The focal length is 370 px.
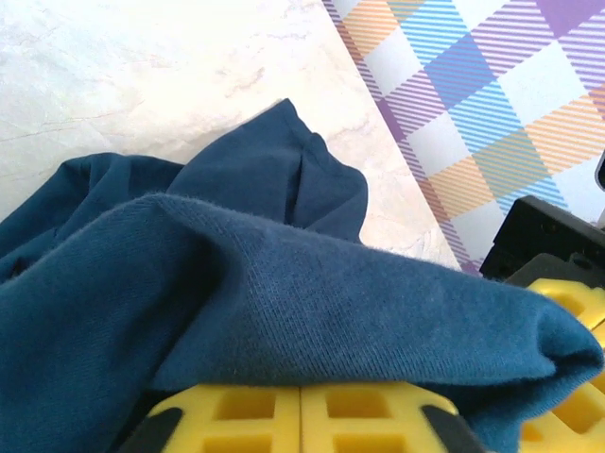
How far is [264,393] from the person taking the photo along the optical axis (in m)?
0.071

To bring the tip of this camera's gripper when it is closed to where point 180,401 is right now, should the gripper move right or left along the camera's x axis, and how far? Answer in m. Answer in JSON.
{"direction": "left", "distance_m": 0.022}

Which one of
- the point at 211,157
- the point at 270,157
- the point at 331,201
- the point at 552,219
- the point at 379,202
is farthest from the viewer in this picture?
the point at 379,202

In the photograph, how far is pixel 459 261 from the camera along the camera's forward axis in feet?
2.290

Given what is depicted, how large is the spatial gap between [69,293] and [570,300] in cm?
13.7

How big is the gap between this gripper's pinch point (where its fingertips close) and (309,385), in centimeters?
2.4

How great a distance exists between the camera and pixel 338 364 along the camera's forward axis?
65 millimetres

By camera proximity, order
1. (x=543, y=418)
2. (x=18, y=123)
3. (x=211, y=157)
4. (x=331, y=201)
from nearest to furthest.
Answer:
(x=543, y=418)
(x=18, y=123)
(x=211, y=157)
(x=331, y=201)

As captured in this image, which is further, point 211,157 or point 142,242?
point 211,157

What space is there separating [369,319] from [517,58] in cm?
64.7

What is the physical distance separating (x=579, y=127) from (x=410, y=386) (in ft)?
2.064

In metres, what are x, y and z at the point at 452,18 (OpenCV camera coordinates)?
(0.253, -0.342, 0.599)

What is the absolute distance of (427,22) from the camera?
62.4 cm

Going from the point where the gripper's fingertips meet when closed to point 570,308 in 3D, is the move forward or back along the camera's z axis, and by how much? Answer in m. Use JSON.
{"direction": "forward", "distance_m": 0.020}

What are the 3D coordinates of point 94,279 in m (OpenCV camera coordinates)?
(-0.042, 0.011, 0.077)

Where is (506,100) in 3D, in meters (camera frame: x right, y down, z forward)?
(0.331, -0.202, 0.581)

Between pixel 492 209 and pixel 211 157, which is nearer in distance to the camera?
pixel 211 157

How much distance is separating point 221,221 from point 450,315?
1.90 inches

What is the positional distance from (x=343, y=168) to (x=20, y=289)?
0.438 metres

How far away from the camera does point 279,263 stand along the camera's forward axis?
69 mm

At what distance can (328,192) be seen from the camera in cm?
44.1

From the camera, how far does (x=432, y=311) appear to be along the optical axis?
7.2 cm

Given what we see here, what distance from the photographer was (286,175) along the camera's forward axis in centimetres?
39.7

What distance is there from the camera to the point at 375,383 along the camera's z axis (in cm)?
7.1

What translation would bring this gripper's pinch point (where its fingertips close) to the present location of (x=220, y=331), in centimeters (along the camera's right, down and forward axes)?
(-1.5, -1.6, -2.4)

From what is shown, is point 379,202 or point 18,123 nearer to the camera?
point 18,123

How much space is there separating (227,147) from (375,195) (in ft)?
0.820
